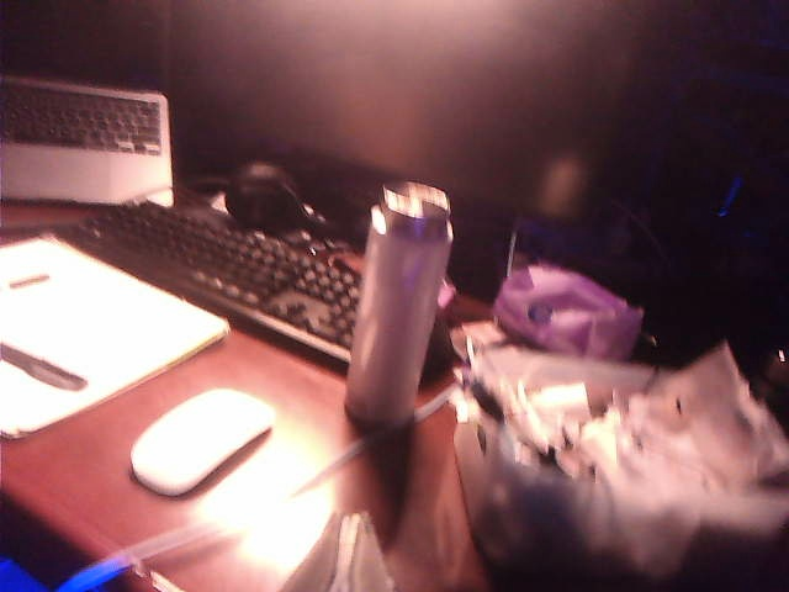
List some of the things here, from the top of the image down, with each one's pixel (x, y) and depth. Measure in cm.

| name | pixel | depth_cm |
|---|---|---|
| computer monitor | [514, 105] | 69.2 |
| black keyboard | [32, 115] | 84.8 |
| silver laptop | [62, 142] | 84.9 |
| black computer mouse | [264, 196] | 75.7 |
| silver tumbler | [408, 246] | 42.7 |
| black keyboard | [252, 279] | 64.9 |
| white notebook | [62, 306] | 56.3 |
| crumpled paper | [557, 310] | 62.4 |
| pen | [53, 375] | 46.7 |
| white computer mouse | [186, 444] | 42.0 |
| crumpled paper | [591, 468] | 36.2 |

